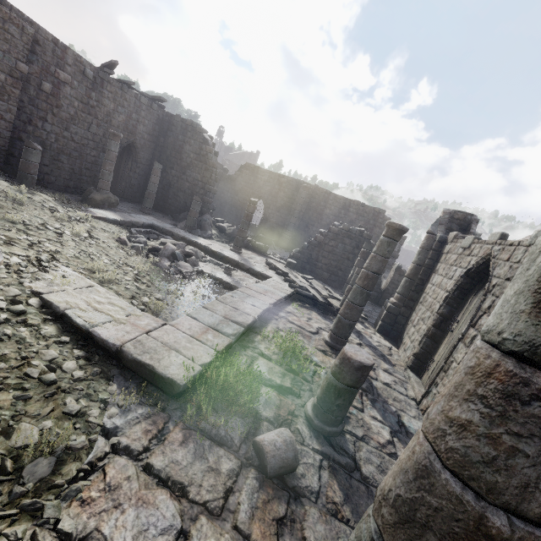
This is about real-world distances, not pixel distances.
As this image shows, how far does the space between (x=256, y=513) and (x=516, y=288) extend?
356 cm

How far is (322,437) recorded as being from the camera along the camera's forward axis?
4617mm

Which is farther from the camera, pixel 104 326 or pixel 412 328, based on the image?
pixel 412 328

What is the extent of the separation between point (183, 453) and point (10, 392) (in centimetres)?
216

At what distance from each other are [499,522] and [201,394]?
3473mm

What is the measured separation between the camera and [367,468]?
4355 millimetres

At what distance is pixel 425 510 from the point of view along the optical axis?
42.9 inches

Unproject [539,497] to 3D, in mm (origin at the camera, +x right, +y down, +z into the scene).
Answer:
(903, 761, 907)

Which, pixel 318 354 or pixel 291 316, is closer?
pixel 318 354

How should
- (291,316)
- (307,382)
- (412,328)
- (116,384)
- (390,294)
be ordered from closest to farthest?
(116,384) → (307,382) → (291,316) → (412,328) → (390,294)

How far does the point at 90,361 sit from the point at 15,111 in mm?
14134

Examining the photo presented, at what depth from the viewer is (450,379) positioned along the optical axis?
1304mm

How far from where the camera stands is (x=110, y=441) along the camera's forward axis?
3.22 meters

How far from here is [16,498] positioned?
7.93ft

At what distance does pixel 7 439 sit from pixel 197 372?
2.27m

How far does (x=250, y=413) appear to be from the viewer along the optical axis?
14.3 feet

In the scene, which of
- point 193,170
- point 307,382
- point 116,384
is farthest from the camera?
point 193,170

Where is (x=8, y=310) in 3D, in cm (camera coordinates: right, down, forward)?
(-407, 62, 420)

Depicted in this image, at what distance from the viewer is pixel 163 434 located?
11.7ft

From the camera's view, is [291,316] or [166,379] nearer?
[166,379]

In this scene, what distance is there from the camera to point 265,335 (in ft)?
23.4

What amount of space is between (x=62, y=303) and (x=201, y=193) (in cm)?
1618

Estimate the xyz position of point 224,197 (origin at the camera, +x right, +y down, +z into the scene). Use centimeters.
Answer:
(-502, -797, 2950)
